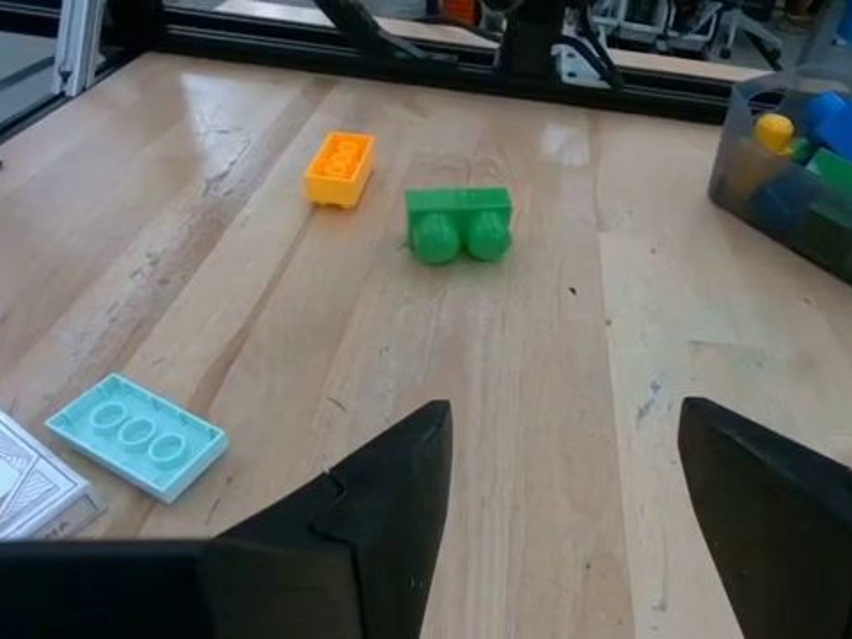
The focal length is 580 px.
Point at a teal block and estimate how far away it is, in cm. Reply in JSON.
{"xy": [135, 435], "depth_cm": 23.4}
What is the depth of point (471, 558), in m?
0.221
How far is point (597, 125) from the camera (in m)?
0.524
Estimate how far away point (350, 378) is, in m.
0.278
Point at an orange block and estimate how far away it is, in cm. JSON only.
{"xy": [338, 169], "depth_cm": 37.9}
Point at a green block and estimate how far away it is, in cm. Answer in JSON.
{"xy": [458, 224], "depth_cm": 34.4}
